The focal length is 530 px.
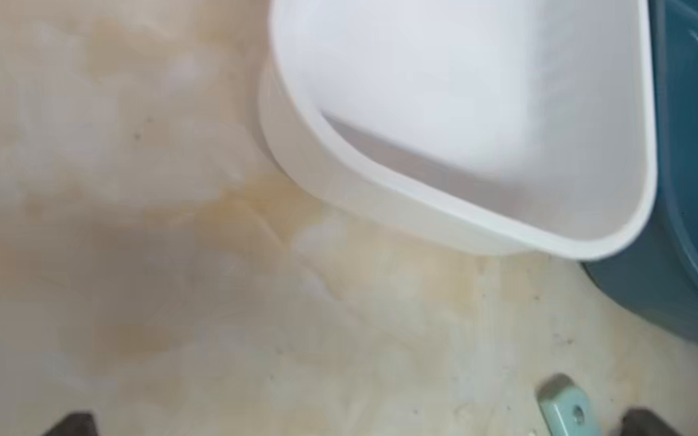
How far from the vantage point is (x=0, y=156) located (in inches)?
7.11

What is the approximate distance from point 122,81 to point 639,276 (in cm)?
22.9

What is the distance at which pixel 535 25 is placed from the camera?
29.6 cm

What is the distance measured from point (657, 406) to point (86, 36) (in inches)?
11.83

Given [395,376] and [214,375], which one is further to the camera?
[395,376]

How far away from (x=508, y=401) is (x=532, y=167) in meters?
0.103

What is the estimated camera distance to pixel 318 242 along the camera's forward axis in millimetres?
220

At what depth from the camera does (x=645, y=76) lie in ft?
0.741

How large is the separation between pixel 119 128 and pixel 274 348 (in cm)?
9.5

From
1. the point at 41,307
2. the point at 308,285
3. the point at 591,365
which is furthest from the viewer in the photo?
the point at 591,365

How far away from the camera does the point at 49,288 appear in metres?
0.180

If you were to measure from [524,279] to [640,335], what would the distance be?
74 mm

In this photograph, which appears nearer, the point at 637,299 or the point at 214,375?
the point at 214,375

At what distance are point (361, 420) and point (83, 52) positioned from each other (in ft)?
0.549

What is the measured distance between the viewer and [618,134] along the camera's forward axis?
0.229 m

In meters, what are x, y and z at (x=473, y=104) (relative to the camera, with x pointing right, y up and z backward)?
(0.063, 0.054, -0.265)

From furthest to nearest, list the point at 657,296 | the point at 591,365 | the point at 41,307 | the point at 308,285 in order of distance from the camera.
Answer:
the point at 591,365 > the point at 657,296 > the point at 308,285 > the point at 41,307

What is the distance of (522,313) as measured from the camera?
25.3 centimetres

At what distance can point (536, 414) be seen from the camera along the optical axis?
0.245 meters

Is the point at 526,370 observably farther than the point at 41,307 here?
Yes

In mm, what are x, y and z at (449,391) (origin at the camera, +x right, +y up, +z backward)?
(41, -64, -230)

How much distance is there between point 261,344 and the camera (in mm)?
204

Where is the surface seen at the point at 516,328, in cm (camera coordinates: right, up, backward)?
(7.6, -4.5, -25.1)
